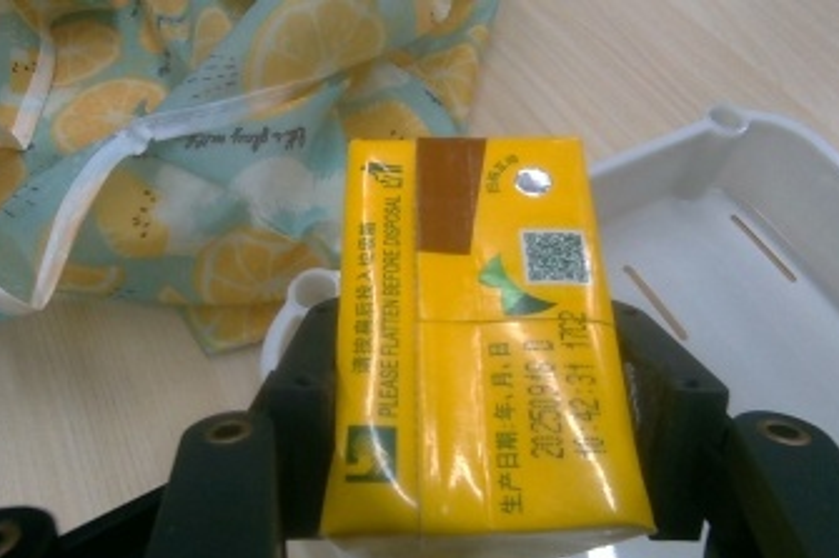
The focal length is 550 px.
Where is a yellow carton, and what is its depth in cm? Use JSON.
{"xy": [484, 476], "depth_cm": 7.0}
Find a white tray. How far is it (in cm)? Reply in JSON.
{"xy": [795, 279], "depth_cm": 21.2}
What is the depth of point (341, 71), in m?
0.178
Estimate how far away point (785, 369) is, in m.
0.194
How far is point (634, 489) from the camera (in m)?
0.069
